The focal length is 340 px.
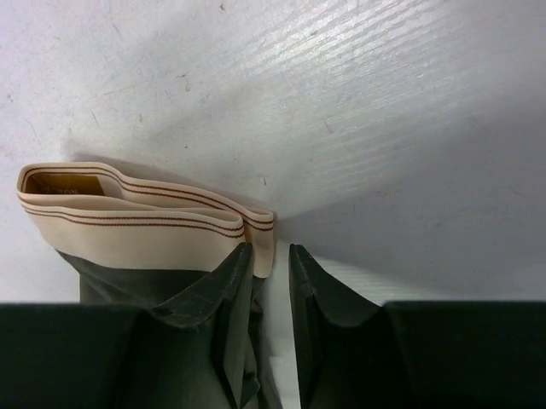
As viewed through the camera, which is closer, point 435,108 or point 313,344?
point 313,344

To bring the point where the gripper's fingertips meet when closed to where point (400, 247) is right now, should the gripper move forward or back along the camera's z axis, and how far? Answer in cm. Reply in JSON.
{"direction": "back", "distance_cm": 1.9}

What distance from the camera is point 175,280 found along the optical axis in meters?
0.178

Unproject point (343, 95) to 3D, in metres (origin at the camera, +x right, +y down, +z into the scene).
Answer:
(0.025, -0.037, 0.115)

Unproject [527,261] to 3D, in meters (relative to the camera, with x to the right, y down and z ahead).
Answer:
(0.085, 0.019, 0.110)

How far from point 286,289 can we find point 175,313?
0.105m

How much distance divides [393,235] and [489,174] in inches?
1.55

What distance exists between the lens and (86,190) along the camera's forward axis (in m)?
0.183

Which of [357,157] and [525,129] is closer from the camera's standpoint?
[525,129]

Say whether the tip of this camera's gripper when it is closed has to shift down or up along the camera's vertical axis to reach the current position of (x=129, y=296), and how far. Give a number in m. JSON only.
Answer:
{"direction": "down", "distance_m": 0.036}

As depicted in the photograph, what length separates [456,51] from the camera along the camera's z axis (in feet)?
0.310

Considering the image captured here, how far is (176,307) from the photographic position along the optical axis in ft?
0.254

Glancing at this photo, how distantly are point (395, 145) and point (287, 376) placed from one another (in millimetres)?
159

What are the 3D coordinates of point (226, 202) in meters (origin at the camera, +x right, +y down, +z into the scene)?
(-0.021, 0.000, 0.156)

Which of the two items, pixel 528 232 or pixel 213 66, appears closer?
pixel 528 232

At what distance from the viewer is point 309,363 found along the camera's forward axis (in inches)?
3.38

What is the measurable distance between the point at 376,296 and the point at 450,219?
49 mm

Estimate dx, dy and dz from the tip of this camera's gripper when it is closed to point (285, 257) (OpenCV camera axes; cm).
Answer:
(1.0, 0.7, 1.2)

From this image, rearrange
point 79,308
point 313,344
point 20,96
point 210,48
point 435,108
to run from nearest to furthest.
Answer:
1. point 79,308
2. point 313,344
3. point 435,108
4. point 210,48
5. point 20,96

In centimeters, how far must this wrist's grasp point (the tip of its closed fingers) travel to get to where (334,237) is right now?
3.1

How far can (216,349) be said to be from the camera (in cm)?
6.5

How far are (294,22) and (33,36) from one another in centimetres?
15.2

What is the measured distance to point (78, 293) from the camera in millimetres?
303

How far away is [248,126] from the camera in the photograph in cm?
13.9

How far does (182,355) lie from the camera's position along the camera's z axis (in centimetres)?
4.9

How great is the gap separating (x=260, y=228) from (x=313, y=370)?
0.258 ft

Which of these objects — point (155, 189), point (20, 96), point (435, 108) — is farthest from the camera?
point (20, 96)
